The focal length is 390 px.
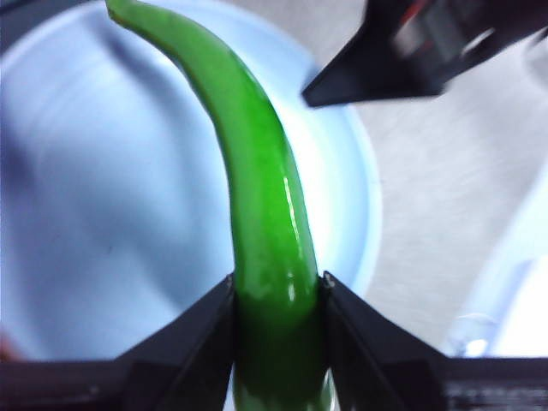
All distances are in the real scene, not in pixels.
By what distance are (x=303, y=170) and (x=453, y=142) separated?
0.173 meters

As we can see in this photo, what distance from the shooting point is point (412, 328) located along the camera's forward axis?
316 millimetres

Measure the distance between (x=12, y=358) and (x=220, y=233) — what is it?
0.137 m

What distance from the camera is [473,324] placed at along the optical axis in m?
0.335

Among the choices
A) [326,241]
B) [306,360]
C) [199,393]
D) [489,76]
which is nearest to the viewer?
[199,393]

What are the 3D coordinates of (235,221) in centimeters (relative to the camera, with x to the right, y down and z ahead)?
(-1.4, 0.5, 11.9)

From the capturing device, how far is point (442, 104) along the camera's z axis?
1.361ft

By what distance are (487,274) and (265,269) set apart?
31.4cm

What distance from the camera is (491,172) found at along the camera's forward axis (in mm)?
399

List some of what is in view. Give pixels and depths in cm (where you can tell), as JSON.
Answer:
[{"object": "plate", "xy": [103, 214]}, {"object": "pepper", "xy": [265, 223], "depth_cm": 11.4}]

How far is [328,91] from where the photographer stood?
21.9 centimetres

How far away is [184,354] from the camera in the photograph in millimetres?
80

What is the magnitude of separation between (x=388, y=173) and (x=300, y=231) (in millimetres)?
267

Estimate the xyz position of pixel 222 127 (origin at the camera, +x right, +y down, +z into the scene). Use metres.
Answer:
(-0.019, -0.026, 0.128)

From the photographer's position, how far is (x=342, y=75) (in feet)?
0.694

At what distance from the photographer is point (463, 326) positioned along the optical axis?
33.0 cm

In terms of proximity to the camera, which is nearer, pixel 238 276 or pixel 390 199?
pixel 238 276

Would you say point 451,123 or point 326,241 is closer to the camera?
point 326,241
